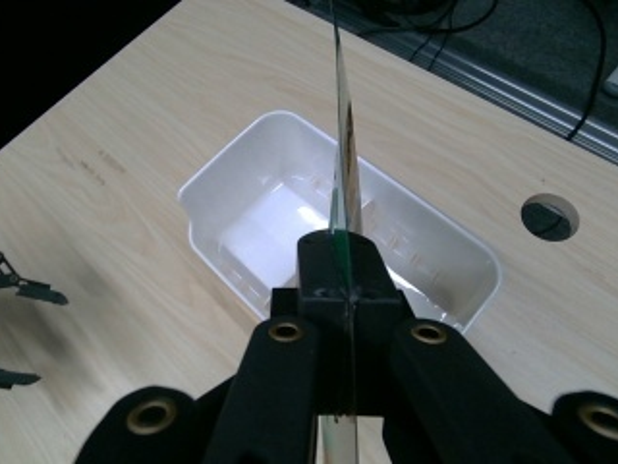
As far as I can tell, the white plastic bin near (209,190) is 36.8 cm from the camera.
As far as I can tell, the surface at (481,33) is 139.8 cm from the camera.
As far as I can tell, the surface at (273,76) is 51.0 cm from the camera.
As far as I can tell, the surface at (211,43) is 54.6 cm from the camera.
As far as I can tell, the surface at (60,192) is 47.4 cm from the camera.
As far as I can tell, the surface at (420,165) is 43.7 cm from the camera.
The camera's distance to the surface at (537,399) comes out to 33.8 cm.
